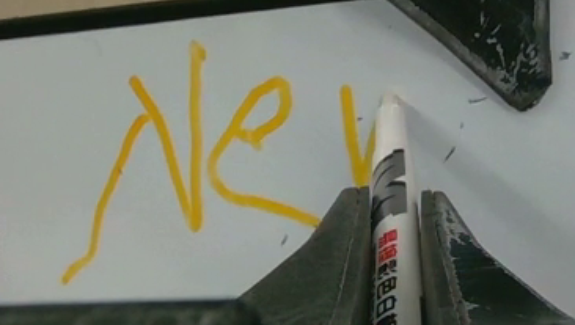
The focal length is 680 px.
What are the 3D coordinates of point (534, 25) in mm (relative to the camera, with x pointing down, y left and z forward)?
(-34, -61, 160)

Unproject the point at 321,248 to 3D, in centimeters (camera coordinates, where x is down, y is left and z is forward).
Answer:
(1.3, -0.5, 10.5)

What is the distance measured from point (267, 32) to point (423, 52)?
0.146ft

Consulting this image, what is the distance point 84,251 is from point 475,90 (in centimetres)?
12.8

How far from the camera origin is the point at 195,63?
203 mm

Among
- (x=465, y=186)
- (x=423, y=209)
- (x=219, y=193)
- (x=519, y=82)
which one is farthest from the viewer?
(x=219, y=193)

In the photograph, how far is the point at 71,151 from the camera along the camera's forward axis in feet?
0.72

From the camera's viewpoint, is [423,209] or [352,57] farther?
[352,57]

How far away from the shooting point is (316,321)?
78 millimetres

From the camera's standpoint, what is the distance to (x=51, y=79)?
0.708 ft

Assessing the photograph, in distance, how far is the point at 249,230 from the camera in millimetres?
208

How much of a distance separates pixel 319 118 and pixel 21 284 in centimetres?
10.9

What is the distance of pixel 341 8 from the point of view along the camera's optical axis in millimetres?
188

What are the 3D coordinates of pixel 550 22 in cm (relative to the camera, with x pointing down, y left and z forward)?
(-3.4, -6.5, 15.9)

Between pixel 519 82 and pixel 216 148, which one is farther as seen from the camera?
pixel 216 148

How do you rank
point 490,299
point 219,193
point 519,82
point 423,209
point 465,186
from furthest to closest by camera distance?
point 219,193
point 465,186
point 519,82
point 423,209
point 490,299

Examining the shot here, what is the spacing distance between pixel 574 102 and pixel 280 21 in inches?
3.33

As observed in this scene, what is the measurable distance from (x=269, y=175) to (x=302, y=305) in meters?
0.12

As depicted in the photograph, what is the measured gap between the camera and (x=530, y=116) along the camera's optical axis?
17.8cm

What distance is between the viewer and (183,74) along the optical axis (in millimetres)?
204

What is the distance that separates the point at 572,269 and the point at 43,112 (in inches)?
6.37

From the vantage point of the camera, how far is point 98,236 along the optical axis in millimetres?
223

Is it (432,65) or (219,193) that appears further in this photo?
(219,193)
